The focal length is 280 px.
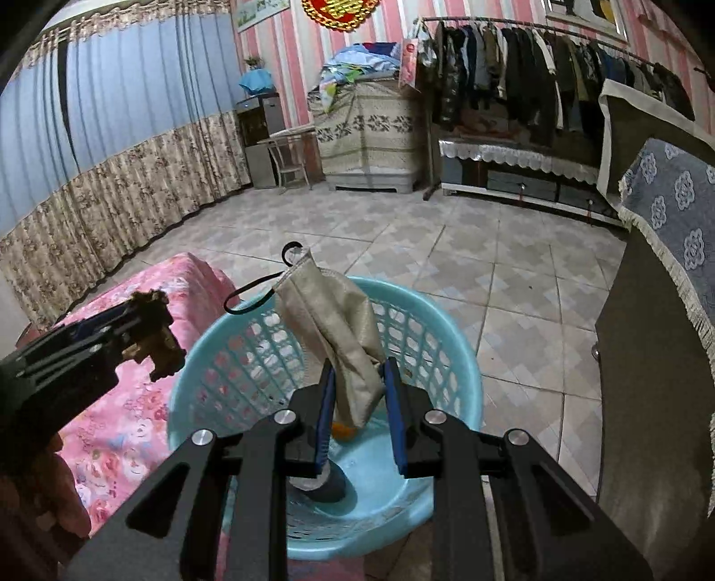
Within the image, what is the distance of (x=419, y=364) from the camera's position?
10.56 inches

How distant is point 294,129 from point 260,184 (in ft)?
2.65

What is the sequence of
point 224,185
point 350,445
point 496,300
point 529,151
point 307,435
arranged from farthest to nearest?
1. point 224,185
2. point 529,151
3. point 496,300
4. point 350,445
5. point 307,435

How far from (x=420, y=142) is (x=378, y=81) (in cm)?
56.2

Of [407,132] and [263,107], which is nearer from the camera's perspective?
[407,132]

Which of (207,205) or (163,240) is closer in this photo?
(163,240)

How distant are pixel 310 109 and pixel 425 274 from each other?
1651 mm

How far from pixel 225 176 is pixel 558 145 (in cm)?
303.9

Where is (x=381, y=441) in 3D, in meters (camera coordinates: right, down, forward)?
(0.032, 0.212, 0.353)

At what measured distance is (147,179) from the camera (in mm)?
1805

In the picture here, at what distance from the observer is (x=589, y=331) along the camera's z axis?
0.73 m

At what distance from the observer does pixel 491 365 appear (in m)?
0.73

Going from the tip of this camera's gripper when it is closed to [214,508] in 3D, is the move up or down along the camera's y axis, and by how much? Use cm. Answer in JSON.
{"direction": "down", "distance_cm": 1.8}

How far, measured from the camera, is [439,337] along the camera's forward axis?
222mm

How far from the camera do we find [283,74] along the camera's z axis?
2.06 m

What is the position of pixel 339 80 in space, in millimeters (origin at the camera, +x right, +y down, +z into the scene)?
(-133, -1482, 1500)

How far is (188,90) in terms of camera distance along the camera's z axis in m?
1.75

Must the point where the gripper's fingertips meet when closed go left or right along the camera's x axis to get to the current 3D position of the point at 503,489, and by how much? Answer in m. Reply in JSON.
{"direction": "right", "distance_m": 0.038}

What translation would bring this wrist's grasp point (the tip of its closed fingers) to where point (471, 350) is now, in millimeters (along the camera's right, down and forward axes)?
(81, 5, 58)

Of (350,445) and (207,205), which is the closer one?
(350,445)

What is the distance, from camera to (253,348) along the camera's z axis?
276 mm

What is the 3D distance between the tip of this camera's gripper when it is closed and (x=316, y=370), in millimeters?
23

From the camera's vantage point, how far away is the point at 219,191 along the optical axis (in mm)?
2532

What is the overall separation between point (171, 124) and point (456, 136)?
2.52 meters

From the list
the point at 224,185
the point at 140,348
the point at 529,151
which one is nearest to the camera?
the point at 140,348

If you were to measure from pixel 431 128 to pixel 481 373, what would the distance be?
1796 millimetres

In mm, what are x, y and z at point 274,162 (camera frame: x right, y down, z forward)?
(-850, -1318, 2468)
